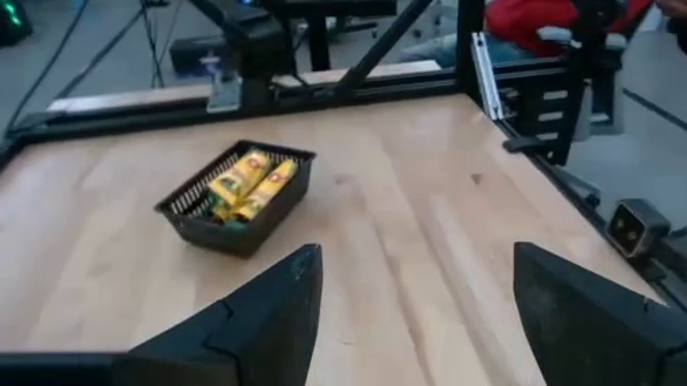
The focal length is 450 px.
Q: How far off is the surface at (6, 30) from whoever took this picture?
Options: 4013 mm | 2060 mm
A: 4013 mm
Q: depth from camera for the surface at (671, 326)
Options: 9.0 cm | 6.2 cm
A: 6.2 cm
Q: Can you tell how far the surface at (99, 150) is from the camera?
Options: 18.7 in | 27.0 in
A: 27.0 in
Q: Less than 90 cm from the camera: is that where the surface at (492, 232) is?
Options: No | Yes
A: Yes
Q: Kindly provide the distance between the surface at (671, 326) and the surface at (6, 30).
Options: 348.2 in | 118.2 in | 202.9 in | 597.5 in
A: 202.9 in
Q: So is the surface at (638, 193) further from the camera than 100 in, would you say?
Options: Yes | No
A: No
